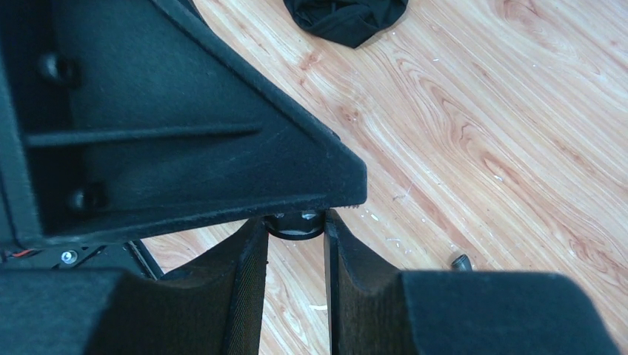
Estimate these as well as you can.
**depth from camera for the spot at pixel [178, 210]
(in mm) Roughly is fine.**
around 82 millimetres

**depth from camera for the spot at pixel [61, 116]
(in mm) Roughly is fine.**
around 73 millimetres

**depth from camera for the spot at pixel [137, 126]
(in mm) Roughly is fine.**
around 78 millimetres

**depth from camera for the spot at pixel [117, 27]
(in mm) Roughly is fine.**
around 73 millimetres

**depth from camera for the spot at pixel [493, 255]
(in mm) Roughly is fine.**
around 341 millimetres

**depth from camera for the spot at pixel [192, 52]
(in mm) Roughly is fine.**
around 77 millimetres

